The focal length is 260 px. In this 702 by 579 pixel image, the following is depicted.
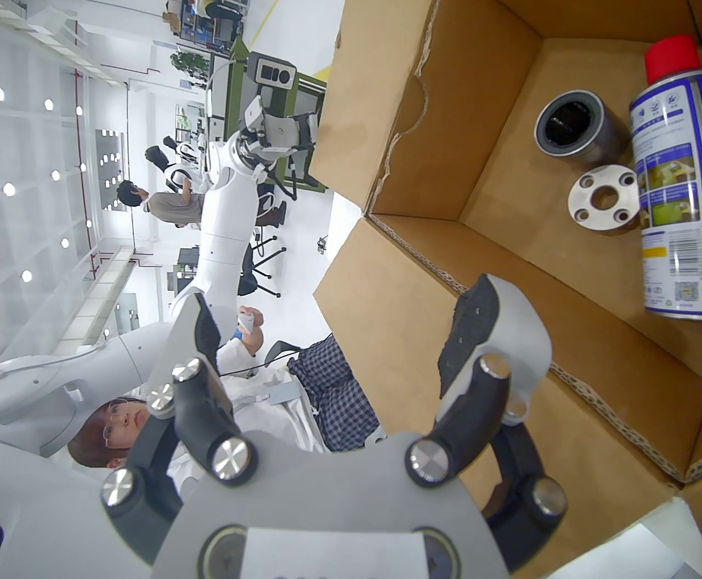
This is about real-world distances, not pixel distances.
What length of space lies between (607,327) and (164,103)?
735.6cm

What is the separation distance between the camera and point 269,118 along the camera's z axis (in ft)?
1.163

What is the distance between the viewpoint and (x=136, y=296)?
5498 mm

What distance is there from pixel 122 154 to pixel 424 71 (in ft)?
24.050

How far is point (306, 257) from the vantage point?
8.623ft

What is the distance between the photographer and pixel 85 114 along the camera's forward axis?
4.821m

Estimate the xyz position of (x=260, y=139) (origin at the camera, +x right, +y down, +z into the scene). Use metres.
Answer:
(-0.107, -0.190, 0.347)

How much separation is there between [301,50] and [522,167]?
3.113 m

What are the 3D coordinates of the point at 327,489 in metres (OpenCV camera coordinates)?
(-0.003, 0.044, 0.053)

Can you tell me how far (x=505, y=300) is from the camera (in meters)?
0.083

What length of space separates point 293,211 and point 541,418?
2996mm

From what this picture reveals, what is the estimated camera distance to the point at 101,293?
510.4 centimetres

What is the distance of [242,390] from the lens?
2.785 feet

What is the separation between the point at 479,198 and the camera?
33.2 centimetres

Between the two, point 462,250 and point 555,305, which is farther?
point 462,250

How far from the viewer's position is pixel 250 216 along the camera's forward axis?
501 mm

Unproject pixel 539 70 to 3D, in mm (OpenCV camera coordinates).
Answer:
(216, -228, 255)

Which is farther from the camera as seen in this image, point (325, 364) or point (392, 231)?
point (325, 364)

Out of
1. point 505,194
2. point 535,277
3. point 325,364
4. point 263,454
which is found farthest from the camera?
point 325,364

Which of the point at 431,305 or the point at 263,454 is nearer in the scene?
the point at 263,454

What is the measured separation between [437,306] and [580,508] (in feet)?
0.460

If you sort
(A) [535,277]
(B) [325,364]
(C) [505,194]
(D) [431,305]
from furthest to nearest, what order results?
(B) [325,364]
(C) [505,194]
(A) [535,277]
(D) [431,305]

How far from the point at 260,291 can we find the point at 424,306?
377.5cm
